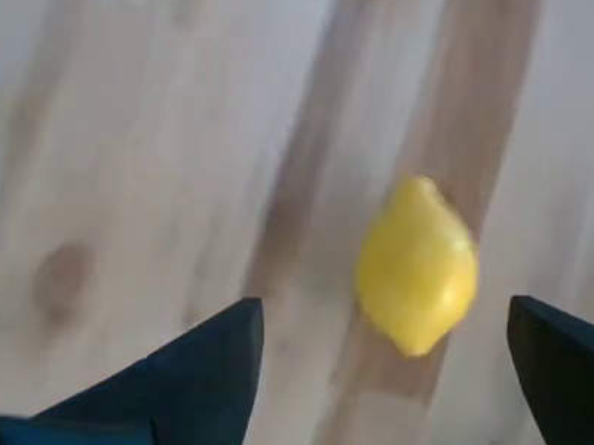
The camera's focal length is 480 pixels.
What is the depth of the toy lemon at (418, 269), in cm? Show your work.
Actual span ≈ 4.9 cm
Opposite edges: (371, 222), (466, 316)
Apparent span = sqrt((466 - 371)^2 + (316 - 222)^2) = 134 px
Distance = focal length * actual span / apparent span = 480 * 4.9 / 134 = 17.6 cm
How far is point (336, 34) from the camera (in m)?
0.199
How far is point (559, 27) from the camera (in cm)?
21.5
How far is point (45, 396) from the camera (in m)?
0.178
